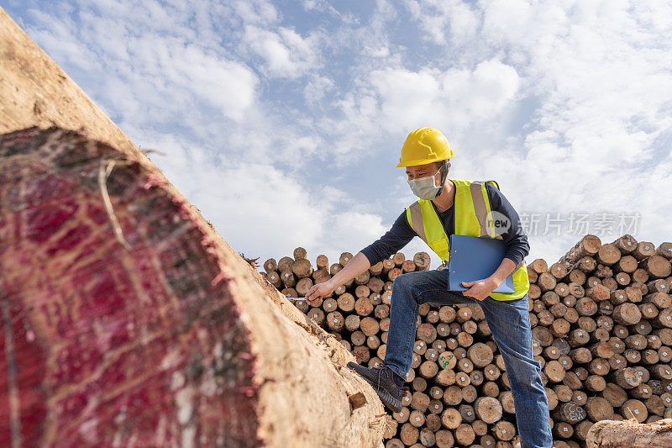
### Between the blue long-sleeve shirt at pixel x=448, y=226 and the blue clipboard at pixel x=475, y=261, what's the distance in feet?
0.7 feet.

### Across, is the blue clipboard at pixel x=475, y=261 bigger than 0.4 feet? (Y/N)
Y.

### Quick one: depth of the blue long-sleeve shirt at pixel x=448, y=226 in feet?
6.9 feet.

